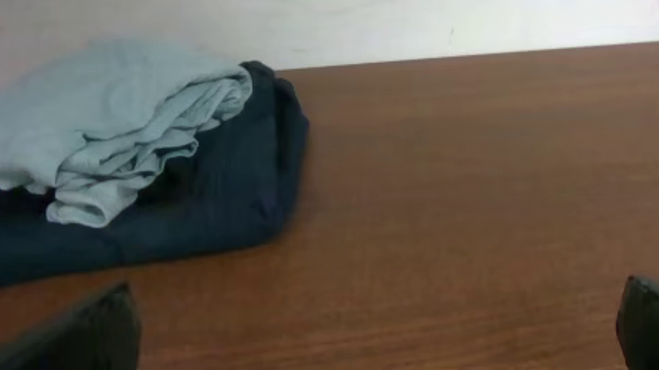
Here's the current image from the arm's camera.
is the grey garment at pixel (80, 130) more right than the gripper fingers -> No.
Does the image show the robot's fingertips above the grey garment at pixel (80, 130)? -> No.
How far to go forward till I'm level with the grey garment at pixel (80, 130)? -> About 8.6in.
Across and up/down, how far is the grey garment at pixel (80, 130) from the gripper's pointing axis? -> Left 7.8in; down 2.8in.
